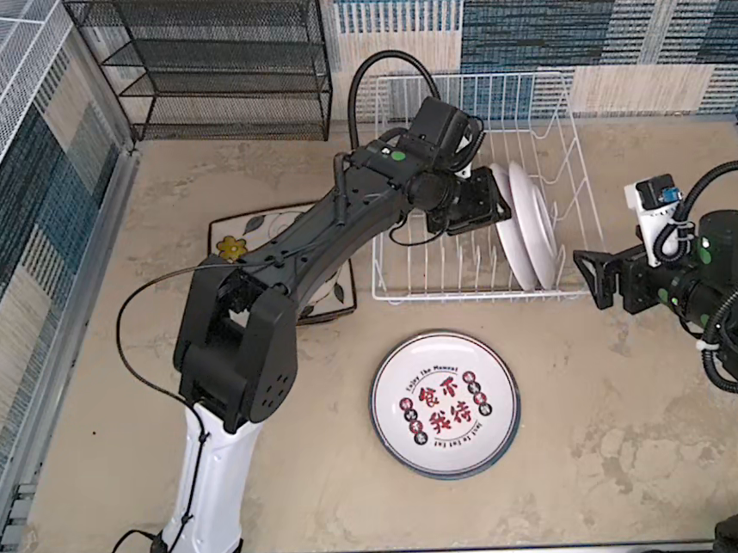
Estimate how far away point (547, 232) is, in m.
0.91
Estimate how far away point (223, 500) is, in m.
0.62
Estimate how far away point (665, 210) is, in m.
0.68
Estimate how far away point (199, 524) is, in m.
0.61
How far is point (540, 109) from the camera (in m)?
1.26
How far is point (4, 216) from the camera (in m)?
0.90
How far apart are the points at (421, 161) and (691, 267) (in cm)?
29.9
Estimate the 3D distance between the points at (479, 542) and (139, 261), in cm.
66.0
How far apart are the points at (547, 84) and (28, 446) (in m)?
1.01
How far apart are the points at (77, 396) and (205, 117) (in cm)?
53.4
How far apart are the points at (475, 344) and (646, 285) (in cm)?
29.0
